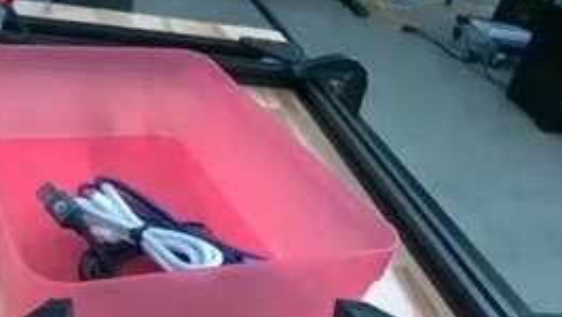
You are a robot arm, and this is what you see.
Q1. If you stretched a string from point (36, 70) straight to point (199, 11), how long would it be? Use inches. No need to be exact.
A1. ~138 in

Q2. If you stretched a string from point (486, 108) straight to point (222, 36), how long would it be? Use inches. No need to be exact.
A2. ~114 in

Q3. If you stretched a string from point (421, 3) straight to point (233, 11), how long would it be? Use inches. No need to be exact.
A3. ~65 in

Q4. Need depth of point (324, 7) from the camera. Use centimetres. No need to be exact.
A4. ~458 cm

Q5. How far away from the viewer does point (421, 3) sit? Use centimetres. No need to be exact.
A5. ~514 cm

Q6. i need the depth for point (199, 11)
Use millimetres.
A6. ~3885 mm

